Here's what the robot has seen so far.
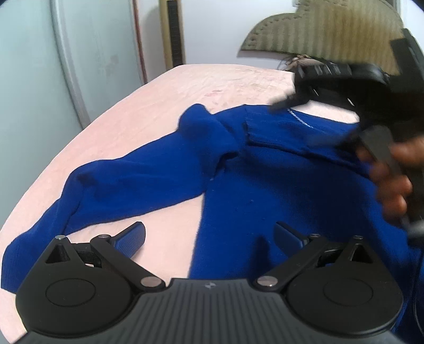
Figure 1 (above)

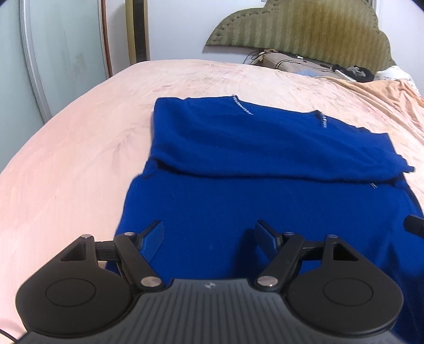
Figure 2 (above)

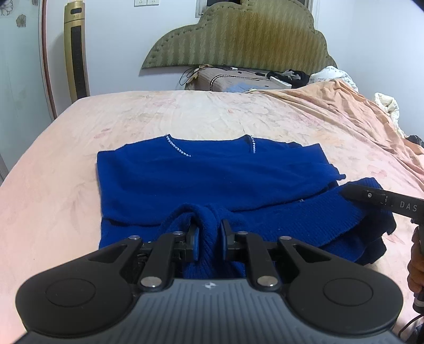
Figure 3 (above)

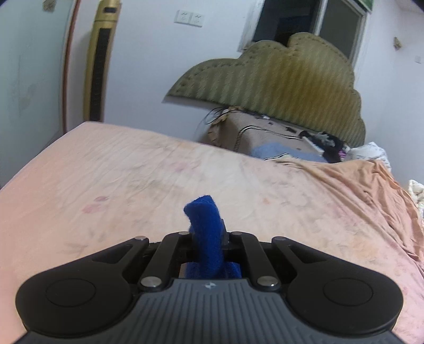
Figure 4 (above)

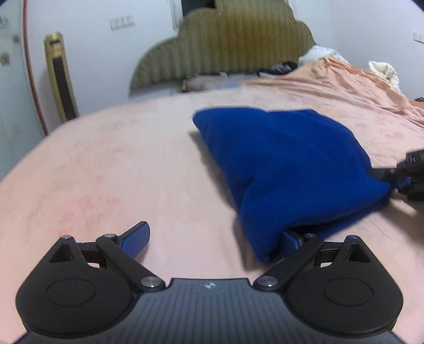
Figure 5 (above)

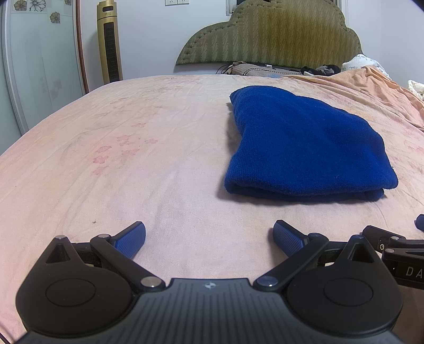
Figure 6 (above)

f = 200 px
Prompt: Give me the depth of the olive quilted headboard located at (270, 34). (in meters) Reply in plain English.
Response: It's about 1.209 m away.

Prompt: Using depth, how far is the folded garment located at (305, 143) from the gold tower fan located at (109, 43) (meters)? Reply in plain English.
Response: roughly 1.289 m

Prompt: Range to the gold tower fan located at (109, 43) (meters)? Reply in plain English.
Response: I'd say 0.905 m.

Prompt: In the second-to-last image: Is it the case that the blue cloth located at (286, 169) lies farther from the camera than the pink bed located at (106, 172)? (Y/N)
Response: N

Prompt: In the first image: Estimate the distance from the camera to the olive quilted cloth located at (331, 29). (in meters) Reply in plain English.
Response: I'd estimate 0.945 m.

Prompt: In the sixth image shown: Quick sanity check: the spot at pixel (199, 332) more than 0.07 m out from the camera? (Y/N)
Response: N

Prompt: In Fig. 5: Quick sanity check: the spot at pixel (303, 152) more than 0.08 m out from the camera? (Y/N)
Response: Y

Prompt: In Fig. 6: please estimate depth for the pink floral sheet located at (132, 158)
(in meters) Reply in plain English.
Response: About 0.227 m from the camera.

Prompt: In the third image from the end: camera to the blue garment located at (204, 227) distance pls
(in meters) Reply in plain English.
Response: Its depth is about 0.095 m.

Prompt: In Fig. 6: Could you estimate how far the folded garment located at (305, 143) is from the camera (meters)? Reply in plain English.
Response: It's 0.195 m away.

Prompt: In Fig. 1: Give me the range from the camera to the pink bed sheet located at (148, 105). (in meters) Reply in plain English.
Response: Around 0.400 m.

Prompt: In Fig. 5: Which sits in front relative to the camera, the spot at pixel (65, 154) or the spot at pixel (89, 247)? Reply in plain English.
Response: That's the spot at pixel (89, 247).

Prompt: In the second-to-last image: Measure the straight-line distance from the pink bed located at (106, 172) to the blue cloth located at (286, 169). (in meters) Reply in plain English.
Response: 0.250 m or so.

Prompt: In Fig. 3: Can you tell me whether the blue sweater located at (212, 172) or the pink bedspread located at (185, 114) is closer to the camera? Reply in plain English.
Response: The blue sweater is closer to the camera.

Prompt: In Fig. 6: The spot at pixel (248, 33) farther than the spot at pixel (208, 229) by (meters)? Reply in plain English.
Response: Depth difference is 1.044 m.

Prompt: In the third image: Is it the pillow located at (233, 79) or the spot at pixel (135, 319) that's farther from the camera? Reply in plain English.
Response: The pillow located at (233, 79) is the more distant one.

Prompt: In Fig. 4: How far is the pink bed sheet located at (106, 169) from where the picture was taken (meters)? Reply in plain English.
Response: Estimated at 0.387 m.

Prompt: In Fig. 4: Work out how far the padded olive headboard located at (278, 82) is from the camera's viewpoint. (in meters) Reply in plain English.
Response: 1.261 m from the camera.

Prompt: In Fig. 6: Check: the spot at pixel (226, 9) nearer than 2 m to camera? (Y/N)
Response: Y

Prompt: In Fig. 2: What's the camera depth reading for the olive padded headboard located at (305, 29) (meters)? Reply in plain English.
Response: Looks like 1.064 m.

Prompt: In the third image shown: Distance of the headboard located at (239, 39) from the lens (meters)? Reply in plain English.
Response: I'd estimate 1.287 m.

